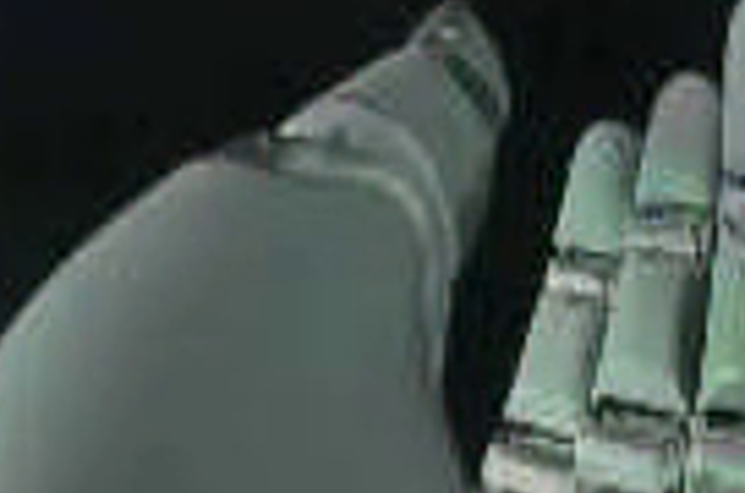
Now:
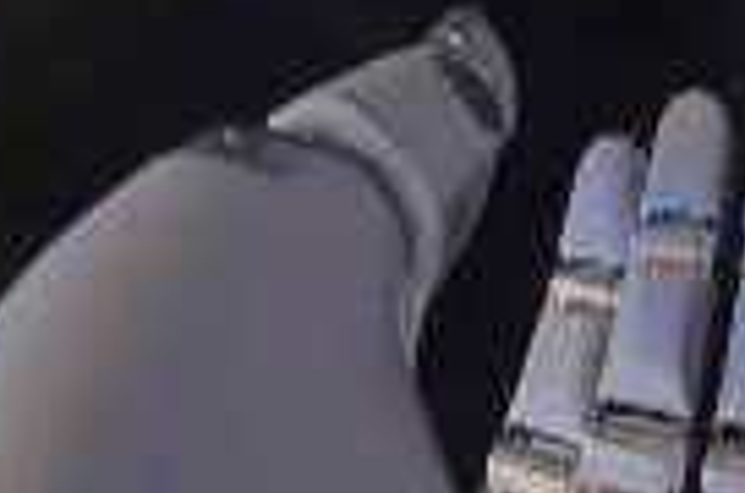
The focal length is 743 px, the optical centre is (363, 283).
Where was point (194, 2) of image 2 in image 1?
out of view
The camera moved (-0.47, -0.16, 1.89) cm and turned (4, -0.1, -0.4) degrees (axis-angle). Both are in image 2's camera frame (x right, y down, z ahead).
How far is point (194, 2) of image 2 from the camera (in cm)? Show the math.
In image 1: out of view, so can't triangulate
Estimated depth ≈ 88.0 cm
